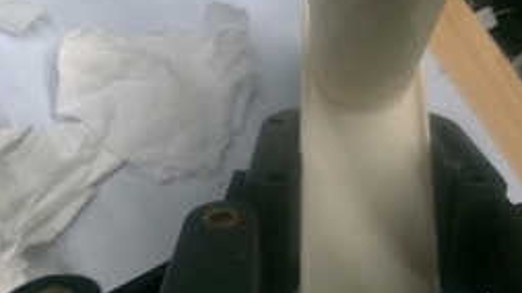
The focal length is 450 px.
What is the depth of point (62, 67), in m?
0.158
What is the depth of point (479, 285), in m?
0.081
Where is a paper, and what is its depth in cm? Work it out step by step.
Pixel: (157, 87)
Edge pixels: (56, 106), (255, 84)
Size in the image = √((255 - 56)² + (106 - 84)²) = 200 px
Physical size ≈ 7.5 cm
Depth = focal length × physical size / size in the image = 450 × 7.5 / 200 = 16.9 cm
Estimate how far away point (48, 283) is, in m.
0.062
